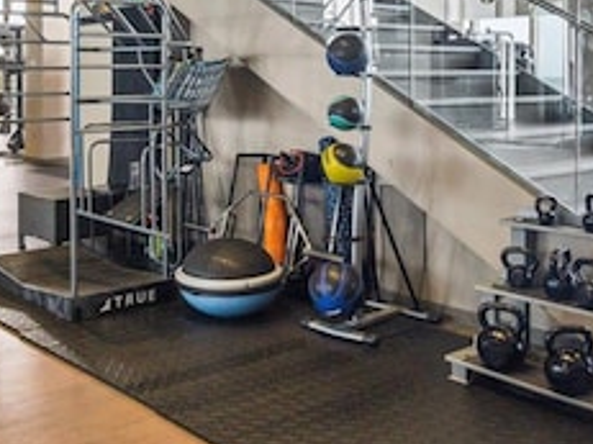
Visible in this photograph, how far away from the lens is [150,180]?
562 cm

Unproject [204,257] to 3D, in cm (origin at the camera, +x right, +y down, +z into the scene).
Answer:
(-57, 21, 499)

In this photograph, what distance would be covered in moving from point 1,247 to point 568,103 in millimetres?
4414

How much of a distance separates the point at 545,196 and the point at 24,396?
2740 mm

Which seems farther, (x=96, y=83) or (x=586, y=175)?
(x=96, y=83)

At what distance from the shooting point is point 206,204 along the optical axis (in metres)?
6.71

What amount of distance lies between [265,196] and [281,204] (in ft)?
0.41

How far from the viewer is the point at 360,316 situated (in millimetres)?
5125

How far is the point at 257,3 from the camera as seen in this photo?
575cm

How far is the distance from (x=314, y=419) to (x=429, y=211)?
5.55 ft

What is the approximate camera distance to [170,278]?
5414 mm

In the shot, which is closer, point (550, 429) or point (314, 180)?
point (550, 429)

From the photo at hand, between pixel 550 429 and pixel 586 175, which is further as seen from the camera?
pixel 586 175

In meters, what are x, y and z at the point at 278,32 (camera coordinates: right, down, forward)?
(-0.13, -1.32, 5.63)

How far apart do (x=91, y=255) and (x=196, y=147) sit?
1.13m

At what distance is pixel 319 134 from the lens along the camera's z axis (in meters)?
5.95

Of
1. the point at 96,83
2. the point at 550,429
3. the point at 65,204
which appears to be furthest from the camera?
the point at 96,83

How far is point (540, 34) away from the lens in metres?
5.34

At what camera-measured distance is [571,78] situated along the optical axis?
17.3 ft

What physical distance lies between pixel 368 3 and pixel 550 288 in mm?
2428

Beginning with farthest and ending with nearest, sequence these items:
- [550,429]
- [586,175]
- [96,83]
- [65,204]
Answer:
[96,83] > [65,204] > [586,175] > [550,429]

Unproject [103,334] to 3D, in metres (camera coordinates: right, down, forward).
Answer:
(-1.10, 0.63, 4.66)

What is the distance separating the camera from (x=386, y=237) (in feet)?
18.5
